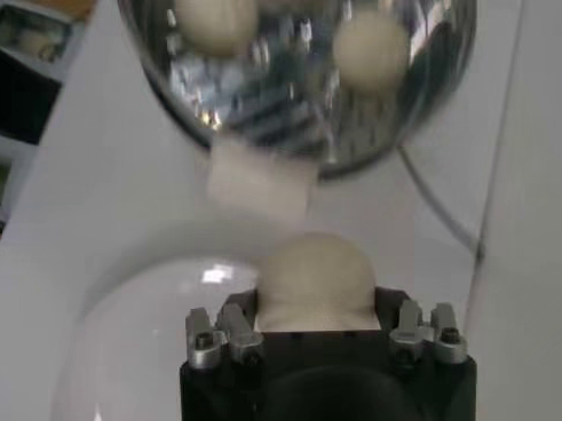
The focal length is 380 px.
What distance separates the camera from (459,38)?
303mm

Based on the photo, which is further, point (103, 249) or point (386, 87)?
point (103, 249)

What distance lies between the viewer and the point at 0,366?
438mm

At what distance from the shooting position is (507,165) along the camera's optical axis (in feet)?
1.766

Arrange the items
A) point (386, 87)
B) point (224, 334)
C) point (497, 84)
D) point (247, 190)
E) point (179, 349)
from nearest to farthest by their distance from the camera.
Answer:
point (224, 334), point (247, 190), point (386, 87), point (179, 349), point (497, 84)

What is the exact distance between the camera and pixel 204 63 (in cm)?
36.1

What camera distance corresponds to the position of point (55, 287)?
45.6 cm

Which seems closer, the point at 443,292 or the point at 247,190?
the point at 247,190

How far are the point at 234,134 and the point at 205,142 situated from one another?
31mm

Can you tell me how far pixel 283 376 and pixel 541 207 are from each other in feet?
1.835

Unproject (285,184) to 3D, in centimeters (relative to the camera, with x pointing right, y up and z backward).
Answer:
(0.4, 2.0, -29.9)

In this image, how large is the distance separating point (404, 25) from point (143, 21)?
8.84 inches

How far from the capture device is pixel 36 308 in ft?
1.480

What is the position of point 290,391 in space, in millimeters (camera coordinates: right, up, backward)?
(3, -62, -127)

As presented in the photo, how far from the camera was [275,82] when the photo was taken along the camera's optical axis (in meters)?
0.364

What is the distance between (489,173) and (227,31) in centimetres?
41.5

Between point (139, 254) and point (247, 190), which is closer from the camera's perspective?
point (247, 190)

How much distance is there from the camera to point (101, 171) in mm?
482

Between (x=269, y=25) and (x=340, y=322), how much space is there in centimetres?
29.3

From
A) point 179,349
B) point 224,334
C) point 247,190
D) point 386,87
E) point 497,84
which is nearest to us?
point 224,334

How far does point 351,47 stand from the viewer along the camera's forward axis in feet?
1.152

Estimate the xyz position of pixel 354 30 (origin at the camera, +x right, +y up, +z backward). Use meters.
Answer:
(0.069, 0.168, -0.350)

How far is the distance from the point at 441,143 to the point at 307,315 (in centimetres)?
40.8
